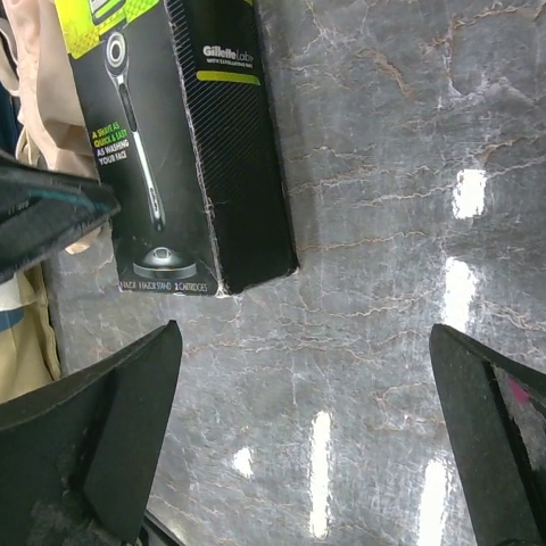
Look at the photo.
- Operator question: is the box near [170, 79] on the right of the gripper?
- no
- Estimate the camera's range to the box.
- 196 millimetres
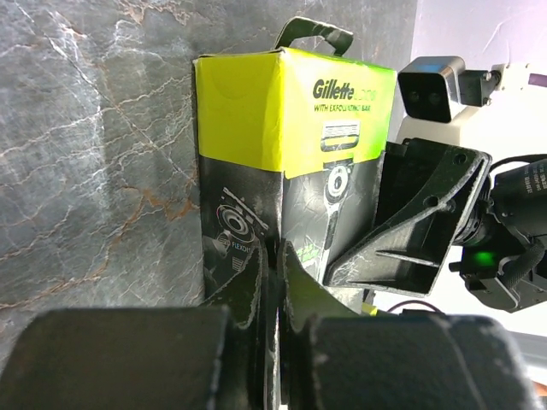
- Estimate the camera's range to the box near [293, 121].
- 130 millimetres
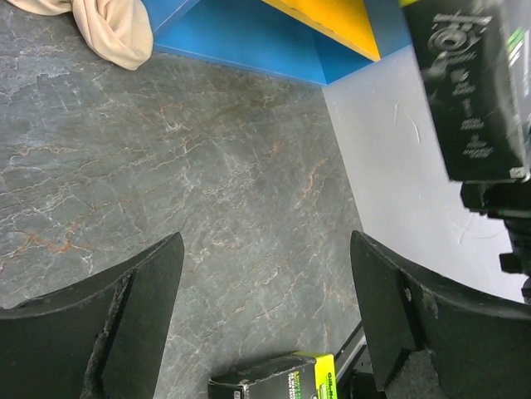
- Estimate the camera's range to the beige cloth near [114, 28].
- 314 millimetres
